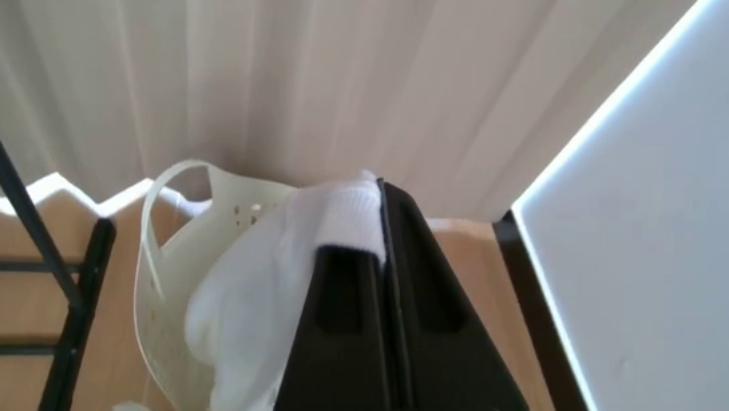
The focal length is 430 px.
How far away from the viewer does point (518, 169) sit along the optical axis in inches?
40.89

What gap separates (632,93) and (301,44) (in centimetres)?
61.9

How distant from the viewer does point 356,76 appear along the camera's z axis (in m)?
0.788

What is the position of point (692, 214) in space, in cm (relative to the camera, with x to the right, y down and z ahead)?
(52.0, 1.5, 71.6)

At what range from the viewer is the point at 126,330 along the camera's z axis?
2.628ft

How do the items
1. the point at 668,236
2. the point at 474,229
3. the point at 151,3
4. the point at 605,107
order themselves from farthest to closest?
the point at 474,229, the point at 605,107, the point at 668,236, the point at 151,3

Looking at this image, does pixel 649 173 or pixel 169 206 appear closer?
pixel 649 173

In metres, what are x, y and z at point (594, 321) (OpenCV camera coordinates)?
(0.456, 0.232, 0.880)

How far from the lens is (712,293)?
0.676 m

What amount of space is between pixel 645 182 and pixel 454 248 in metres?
0.473

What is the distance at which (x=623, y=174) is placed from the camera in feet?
2.772

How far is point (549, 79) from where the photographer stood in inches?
32.97

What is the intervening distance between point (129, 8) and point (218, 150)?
1.009 feet

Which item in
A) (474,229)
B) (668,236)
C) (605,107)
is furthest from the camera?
(474,229)

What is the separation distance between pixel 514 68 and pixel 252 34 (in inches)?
18.42

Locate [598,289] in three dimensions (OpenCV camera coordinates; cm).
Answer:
(46.2, 16.7, 88.0)

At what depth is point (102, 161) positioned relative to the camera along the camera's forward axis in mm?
850

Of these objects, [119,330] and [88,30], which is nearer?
[88,30]

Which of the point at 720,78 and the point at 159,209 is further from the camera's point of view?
the point at 159,209

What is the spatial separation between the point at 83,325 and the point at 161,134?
1.280 feet

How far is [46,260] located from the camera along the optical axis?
64.2cm

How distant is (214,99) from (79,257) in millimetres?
440

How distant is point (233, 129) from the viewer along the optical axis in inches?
33.88
